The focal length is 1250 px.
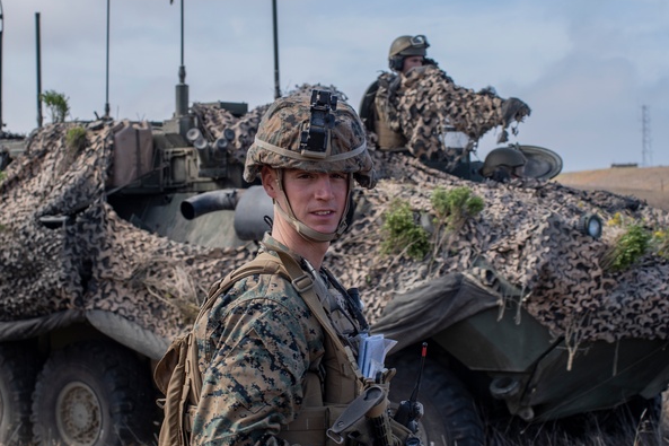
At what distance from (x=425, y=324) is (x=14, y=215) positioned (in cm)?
325

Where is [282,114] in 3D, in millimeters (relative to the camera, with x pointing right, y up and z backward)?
(-129, 270, -3099)

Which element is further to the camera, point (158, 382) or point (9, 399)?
point (9, 399)

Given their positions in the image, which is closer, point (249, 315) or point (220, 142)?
point (249, 315)

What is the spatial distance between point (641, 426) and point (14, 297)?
13.3ft

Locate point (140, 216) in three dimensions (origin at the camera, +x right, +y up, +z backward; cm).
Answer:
(-137, 5, -877)

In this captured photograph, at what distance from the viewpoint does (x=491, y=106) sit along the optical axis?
748 centimetres

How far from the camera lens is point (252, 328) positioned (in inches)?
110

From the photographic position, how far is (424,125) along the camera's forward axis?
7501mm

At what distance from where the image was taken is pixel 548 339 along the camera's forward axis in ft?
21.1

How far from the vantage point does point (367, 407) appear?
9.43 ft

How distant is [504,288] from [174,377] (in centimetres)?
353

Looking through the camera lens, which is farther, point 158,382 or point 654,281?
point 654,281

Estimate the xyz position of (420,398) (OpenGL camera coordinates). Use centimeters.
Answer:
(45, -92, -664)

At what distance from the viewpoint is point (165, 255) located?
24.6ft

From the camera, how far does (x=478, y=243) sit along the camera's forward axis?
6.53 metres

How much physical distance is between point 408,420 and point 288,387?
21.2 inches

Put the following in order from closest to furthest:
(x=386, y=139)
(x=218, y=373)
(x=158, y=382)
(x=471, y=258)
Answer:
(x=218, y=373)
(x=158, y=382)
(x=471, y=258)
(x=386, y=139)

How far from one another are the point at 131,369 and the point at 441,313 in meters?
2.57

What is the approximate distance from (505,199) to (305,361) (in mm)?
4190

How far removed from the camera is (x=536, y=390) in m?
6.62

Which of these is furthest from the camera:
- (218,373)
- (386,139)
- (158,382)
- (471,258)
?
(386,139)

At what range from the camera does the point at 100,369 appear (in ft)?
26.3
